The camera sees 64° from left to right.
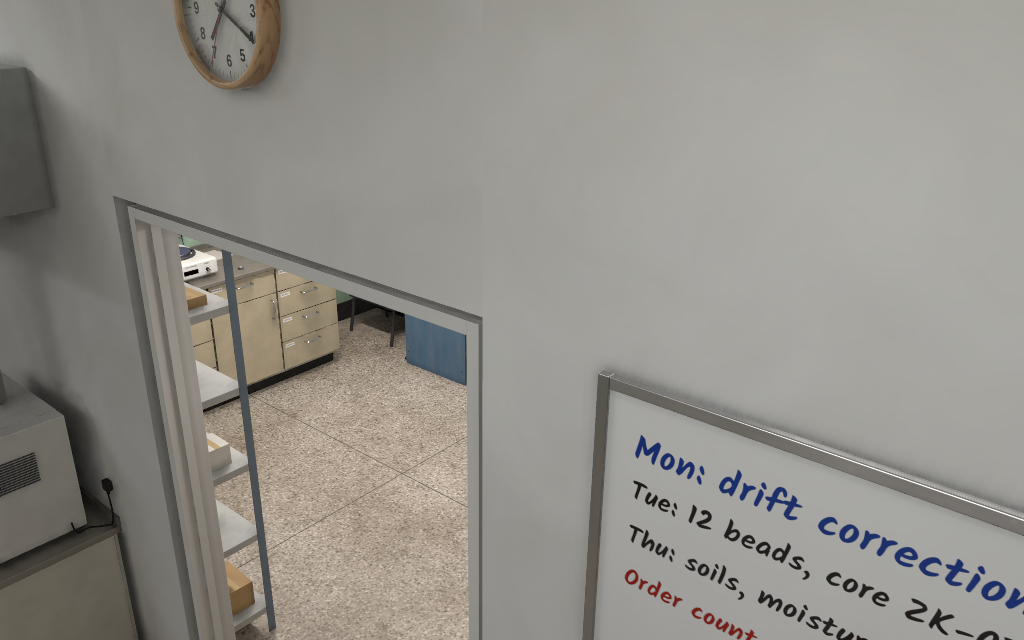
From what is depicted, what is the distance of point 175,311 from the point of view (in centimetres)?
234.5

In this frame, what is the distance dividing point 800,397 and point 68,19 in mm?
1974

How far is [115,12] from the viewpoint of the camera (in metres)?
1.908

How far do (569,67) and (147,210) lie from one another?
1.426m

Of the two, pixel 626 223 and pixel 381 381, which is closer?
pixel 626 223

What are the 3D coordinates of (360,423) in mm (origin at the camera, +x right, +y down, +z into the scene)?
(-981, 670, 5340)

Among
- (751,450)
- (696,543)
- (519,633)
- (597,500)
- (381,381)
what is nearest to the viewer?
(751,450)

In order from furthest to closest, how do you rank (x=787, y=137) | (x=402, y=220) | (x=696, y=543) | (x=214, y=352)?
(x=214, y=352) > (x=402, y=220) > (x=696, y=543) > (x=787, y=137)

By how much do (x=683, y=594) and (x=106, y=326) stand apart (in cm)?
191.9

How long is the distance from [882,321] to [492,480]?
2.566ft

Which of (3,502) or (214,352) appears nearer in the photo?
(3,502)

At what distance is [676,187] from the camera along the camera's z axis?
43.84 inches

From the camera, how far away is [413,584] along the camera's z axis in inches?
154.39

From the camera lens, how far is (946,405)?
0.970 m

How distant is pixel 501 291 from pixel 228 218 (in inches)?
31.54

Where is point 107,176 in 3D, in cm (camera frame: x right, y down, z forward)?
(-106.5, -37.8, 217.0)

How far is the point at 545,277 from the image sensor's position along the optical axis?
1307mm

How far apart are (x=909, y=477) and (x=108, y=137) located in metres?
1.983

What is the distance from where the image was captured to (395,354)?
633.3 cm

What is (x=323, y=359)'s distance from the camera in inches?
241.69

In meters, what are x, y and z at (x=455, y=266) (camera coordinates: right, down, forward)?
(-0.098, -0.093, 1.430)

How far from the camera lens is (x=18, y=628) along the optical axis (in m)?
2.662

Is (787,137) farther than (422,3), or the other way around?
(422,3)
